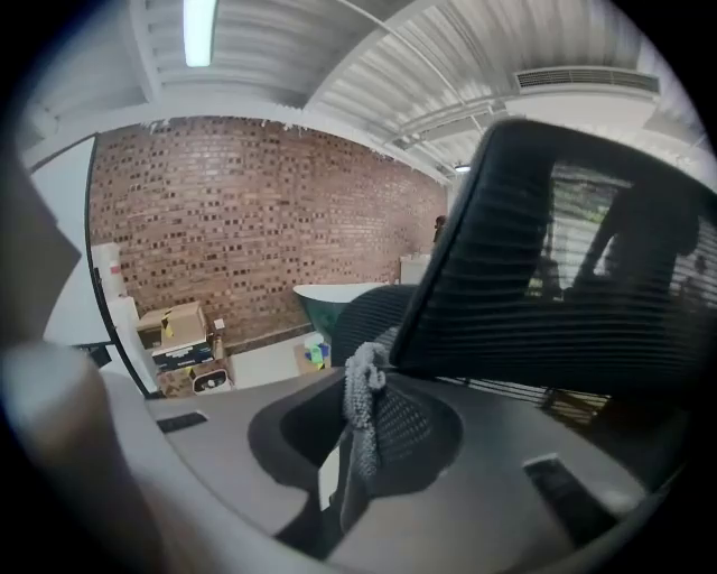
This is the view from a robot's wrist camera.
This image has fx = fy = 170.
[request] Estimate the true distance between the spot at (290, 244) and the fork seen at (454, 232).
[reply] The camera can't see the fork from here.
[request] What depth does the camera see the spot at (236, 195) at?
[reply] Close to 3.7 feet.
[request] Find the grey cloth. Give the pixel, then the depth in feet.
[reply] (360, 392), 0.3 feet
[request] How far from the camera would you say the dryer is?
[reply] I can't see the dryer here.
